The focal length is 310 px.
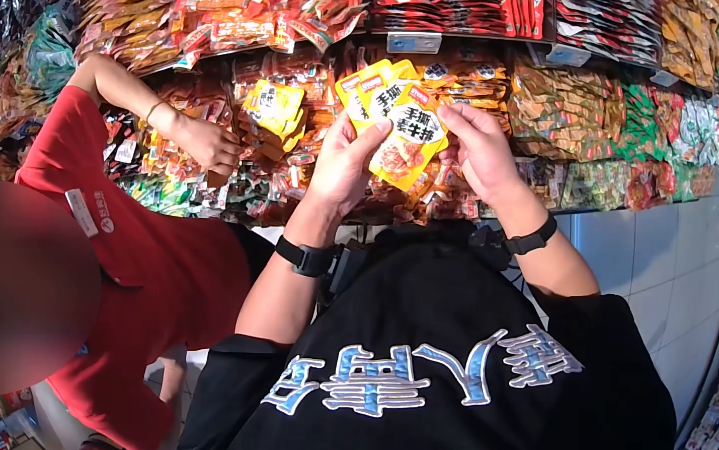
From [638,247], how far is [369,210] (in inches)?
78.53

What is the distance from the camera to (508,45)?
1.679 feet

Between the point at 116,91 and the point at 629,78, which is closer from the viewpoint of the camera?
the point at 116,91

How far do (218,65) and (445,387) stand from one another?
0.665m

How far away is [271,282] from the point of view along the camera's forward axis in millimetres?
356

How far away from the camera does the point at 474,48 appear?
1.768 feet

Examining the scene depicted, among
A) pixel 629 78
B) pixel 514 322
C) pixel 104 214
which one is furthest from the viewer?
pixel 629 78

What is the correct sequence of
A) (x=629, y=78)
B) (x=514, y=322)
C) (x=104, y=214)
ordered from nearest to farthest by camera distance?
(x=514, y=322) → (x=104, y=214) → (x=629, y=78)

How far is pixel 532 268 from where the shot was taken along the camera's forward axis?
1.161ft

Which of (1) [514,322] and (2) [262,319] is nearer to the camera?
(1) [514,322]

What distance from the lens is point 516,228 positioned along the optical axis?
1.124ft

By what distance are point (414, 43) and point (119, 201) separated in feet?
1.776

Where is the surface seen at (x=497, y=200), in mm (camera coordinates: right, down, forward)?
(162, -25, 338)

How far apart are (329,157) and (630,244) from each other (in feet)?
8.030

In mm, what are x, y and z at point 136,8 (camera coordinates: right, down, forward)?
(-377, -347, 318)

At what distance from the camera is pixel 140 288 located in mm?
392

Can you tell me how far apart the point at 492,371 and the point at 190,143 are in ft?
1.665

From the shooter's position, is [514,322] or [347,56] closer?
[514,322]

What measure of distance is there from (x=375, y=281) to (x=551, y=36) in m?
0.468

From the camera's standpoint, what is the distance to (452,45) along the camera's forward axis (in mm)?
541

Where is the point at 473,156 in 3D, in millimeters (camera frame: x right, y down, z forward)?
(127, -74, 321)

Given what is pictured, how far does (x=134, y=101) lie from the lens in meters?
0.380

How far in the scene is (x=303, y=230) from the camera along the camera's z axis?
1.152 feet
